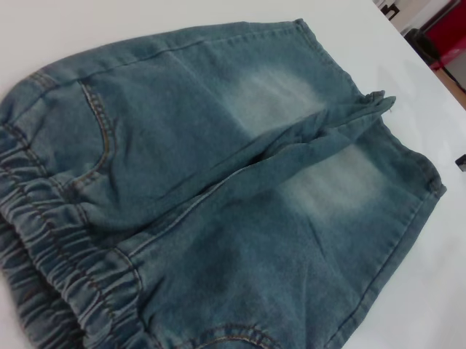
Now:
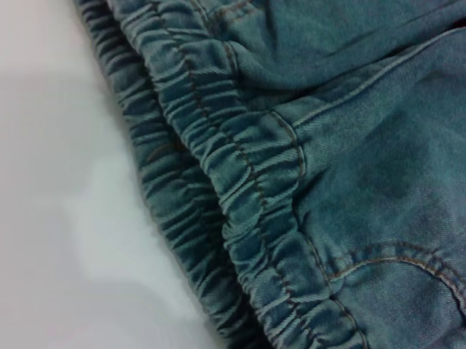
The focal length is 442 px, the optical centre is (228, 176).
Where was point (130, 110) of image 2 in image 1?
[8, 265]
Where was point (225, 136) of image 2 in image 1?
[79, 272]
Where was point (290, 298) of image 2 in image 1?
out of view
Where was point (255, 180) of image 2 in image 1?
[104, 300]
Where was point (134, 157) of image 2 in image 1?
[13, 299]
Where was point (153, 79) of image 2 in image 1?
[23, 240]
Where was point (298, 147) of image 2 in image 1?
[134, 270]
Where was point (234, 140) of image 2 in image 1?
[86, 274]
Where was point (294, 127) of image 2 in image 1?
[129, 257]
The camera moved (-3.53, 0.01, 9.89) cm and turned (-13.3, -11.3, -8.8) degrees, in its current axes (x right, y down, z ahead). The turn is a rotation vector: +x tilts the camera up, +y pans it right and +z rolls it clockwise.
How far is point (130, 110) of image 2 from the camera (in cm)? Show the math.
In image 1: (8, 265)
Lens distortion: small
Without the rotation = (8, 265) rotated by (13.3, 11.3, 8.8) degrees = (108, 133)
Parallax in y = 133 - 110 = 23 px
Pixels from centre = 133 - 176 = -43 px
Depth = (focal length * move down - pixels from centre * move ahead) / parallax = (442 * 0.01 - (-43) * 9.89) / 23 = (4.42 - (-425.27)) / 23 = 429.69 / 23 = 18.7 cm
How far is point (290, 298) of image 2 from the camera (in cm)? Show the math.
In image 1: out of view, so can't triangulate
Estimated depth: about 18.1 cm
